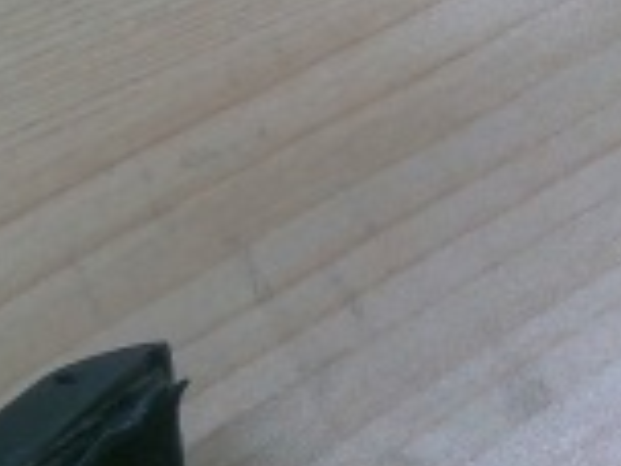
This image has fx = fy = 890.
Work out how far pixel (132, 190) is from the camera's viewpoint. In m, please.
The depth is 0.130 m.
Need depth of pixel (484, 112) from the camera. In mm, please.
About 127 mm from the camera.
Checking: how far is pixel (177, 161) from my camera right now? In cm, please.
Around 13.2 cm.
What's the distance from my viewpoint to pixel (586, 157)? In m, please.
Approximately 0.119 m.
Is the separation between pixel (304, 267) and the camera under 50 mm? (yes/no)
no
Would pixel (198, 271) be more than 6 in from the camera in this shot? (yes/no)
no
